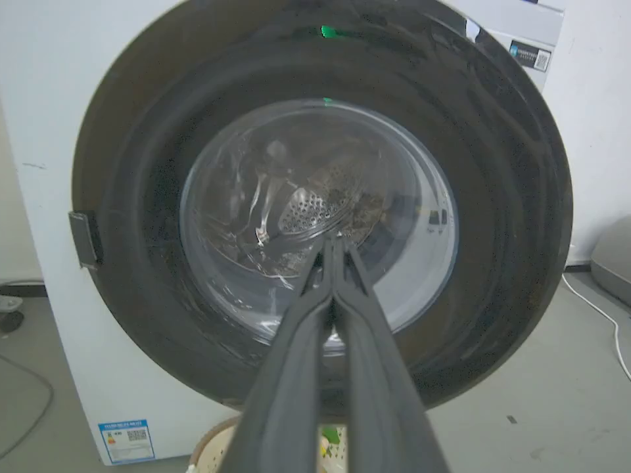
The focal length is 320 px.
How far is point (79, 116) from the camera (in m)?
0.306
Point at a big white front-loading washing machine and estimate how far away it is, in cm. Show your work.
Position in the image: (233, 127)
Endpoints: (32, 232), (571, 212)
Apparent span = sqrt((571 - 32)^2 + (232 - 212)^2) = 539 px
Physical span: about 55.5 cm
Depth = focal length * physical span / apparent span = 320 * 55.5 / 539 = 32.9 cm
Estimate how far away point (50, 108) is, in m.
0.297
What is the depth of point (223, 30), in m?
0.274
